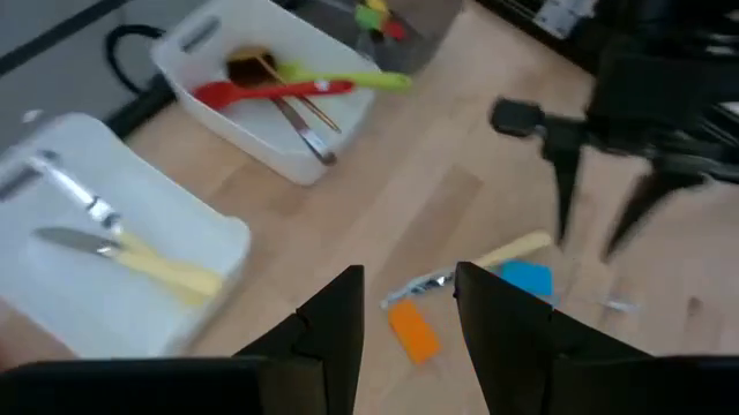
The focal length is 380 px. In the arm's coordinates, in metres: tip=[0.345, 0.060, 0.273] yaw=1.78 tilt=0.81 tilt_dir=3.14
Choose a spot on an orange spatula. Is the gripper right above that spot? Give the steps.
Orange spatula: pixel (413, 331)
Spot straight below the gripper: (323, 350)
Gap right in the image ≈ 0.087 m
Gap up in the image ≈ 0.018 m
Image right, in the arm's axes = (cos(yaw), sin(yaw)) = (cos(1.78), sin(1.78)) = (-0.208, 0.978)
Image up, in the arm's axes = (-sin(yaw), cos(yaw)) = (-0.978, -0.208)
Move = gap right * image right + gap up * image up = 0.087 * (-0.208, 0.978) + 0.018 * (-0.978, -0.208) = (-0.036, 0.081) m
Target = tip + move = (0.345, 0.060) + (-0.036, 0.081) = (0.309, 0.141) m
Length of the move = sqrt((-0.036)^2 + 0.081^2) = 0.089 m
Lined up (within 0.02 m)? 0.089 >= 0.02, so no
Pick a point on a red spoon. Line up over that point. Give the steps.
Red spoon: pixel (248, 90)
Spot straight below the gripper: (323, 350)
Gap right in the image ≈ -0.097 m
Gap up in the image ≈ 0.254 m
Image right, in the arm's axes = (cos(yaw), sin(yaw)) = (cos(1.78), sin(1.78)) = (-0.208, 0.978)
Image up, in the arm's axes = (-sin(yaw), cos(yaw)) = (-0.978, -0.208)
Move = gap right * image right + gap up * image up = -0.097 * (-0.208, 0.978) + 0.254 * (-0.978, -0.208) = (-0.228, -0.148) m
Target = tip + move = (0.345, 0.060) + (-0.228, -0.148) = (0.117, -0.088) m
Length of the move = sqrt((-0.228)^2 + (-0.148)^2) = 0.272 m
Lined up to begin with (within 0.02 m)? 0.272 >= 0.02, so no
